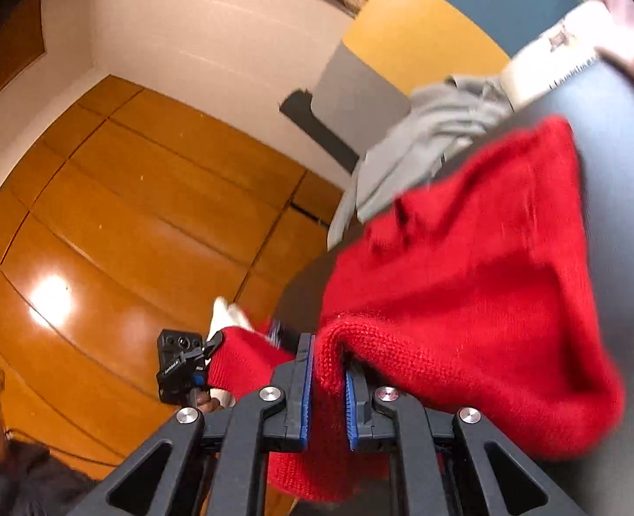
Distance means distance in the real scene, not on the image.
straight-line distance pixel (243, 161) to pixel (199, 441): 161 centimeters.
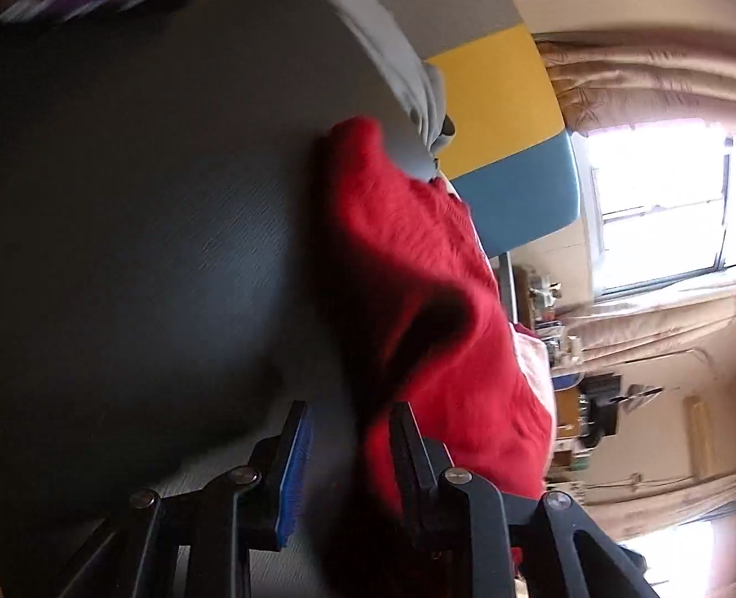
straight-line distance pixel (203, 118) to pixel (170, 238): 6 centimeters.
